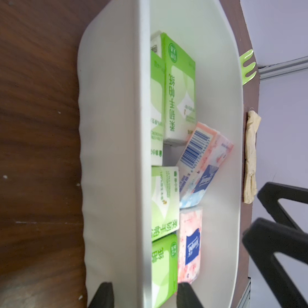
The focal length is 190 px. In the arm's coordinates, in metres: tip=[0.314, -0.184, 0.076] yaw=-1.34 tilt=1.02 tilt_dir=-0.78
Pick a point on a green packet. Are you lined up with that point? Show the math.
Green packet: pixel (163, 267)
Going straight down, the gripper lands at: (92, 260)
Offset right in the picture ≈ 0.047 m
Offset up in the picture ≈ -0.015 m
Picture right, in the arm's axes = (cos(yaw), sin(yaw)) = (cos(-1.34), sin(-1.34)) = (0.229, -0.973)
Picture up, in the arm's axes = (-sin(yaw), cos(yaw)) = (0.973, 0.229)
Move = offset right × picture right + offset up × picture up = 0.047 × (0.229, -0.973) + (-0.015) × (0.973, 0.229) = (-0.004, -0.049) m
New position = tip + move = (0.314, -0.184) + (-0.004, -0.049) = (0.310, -0.233) m
Distance to move = √((-0.004)² + (-0.049)²) = 0.049 m
Lined up (within 0.02 m)? 0.049 ≥ 0.02, so no
